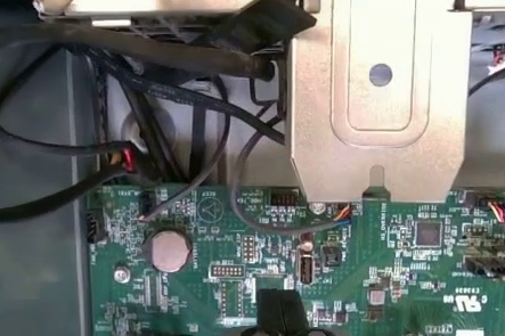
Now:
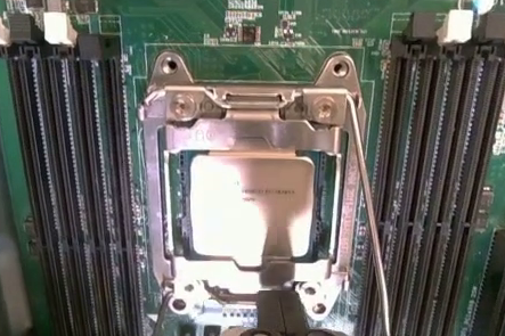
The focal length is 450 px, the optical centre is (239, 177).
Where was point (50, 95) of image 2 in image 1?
out of view
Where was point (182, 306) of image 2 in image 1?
out of view
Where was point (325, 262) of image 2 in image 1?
out of view
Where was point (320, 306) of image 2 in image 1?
out of view
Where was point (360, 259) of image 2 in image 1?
out of view
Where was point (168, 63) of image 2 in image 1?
out of view
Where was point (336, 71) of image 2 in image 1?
out of view
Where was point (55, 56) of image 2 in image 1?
out of view
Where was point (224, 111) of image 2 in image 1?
out of view
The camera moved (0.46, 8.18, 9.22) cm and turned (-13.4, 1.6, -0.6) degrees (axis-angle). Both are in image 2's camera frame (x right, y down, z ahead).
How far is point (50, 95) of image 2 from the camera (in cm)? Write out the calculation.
Same point in image 1: out of view, so can't triangulate
Depth ≈ 14.9 cm
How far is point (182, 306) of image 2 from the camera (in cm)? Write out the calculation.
Same point in image 1: out of view, so can't triangulate
Depth ≈ 18.1 cm
